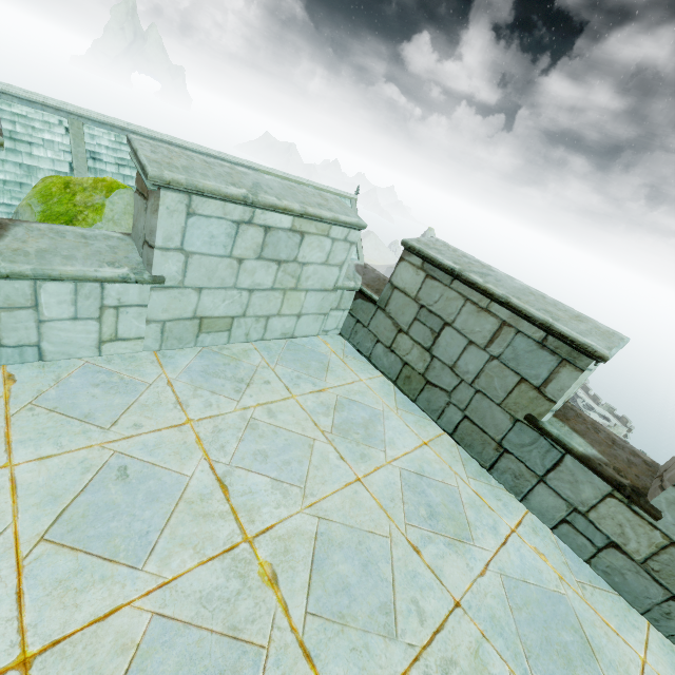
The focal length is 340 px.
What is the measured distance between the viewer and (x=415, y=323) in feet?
13.5

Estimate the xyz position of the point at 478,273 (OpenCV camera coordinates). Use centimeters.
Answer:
(154, -70, 368)

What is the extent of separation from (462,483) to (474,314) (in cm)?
171

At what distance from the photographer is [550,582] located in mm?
2721

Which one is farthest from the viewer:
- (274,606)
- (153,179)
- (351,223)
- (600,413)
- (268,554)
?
(600,413)

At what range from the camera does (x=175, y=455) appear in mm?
2484

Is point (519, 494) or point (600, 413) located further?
point (600, 413)

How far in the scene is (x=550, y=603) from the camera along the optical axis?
256 cm

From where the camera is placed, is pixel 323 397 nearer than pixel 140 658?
No

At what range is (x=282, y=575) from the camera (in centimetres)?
207

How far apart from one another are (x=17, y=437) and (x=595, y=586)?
455 centimetres

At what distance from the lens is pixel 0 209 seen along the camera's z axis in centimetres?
1719

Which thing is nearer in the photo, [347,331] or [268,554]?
[268,554]

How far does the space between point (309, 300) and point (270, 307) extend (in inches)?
22.0

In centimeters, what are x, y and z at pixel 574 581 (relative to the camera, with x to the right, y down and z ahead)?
(197, 204, 281)

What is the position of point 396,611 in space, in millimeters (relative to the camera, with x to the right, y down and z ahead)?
(370, 1728, 2131)

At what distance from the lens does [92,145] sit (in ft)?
66.4

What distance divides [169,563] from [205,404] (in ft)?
4.26

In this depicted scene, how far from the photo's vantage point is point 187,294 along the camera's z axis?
3197mm

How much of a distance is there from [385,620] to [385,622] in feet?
0.04

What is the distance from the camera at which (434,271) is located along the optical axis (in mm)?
3877

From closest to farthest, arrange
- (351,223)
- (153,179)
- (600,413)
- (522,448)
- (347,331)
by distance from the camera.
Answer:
(153,179) < (522,448) < (351,223) < (347,331) < (600,413)

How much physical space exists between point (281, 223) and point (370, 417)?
224cm
